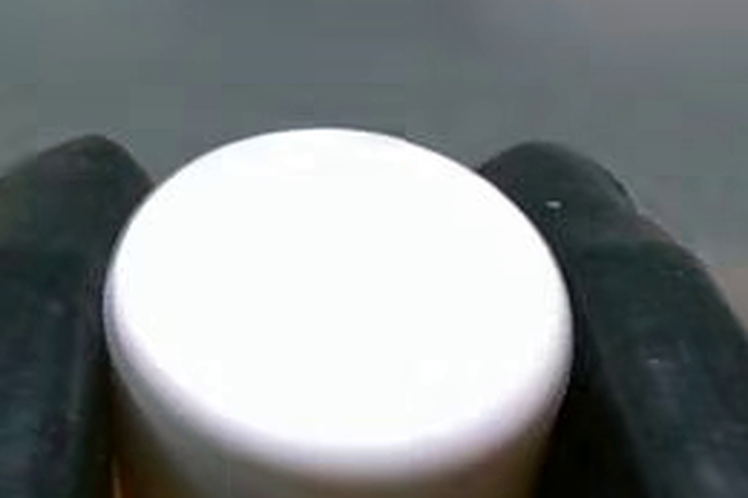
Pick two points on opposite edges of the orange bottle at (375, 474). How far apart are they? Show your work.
Actual size ≈ 2.4 cm
Edge pixels: (122, 474), (530, 474)
Size in the image = 530 - 122 = 408 px
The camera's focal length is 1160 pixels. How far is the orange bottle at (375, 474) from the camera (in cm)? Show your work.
Distance from the camera = focal length * actual size / size in the image = 1160 * 2.4 / 408 = 6.8 cm
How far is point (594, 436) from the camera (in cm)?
6.5
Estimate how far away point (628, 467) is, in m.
0.061
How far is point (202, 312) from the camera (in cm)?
6.7
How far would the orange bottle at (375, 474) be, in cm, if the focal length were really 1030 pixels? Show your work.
Distance from the camera = focal length * actual size / size in the image = 1030 * 2.4 / 408 = 6.1 cm
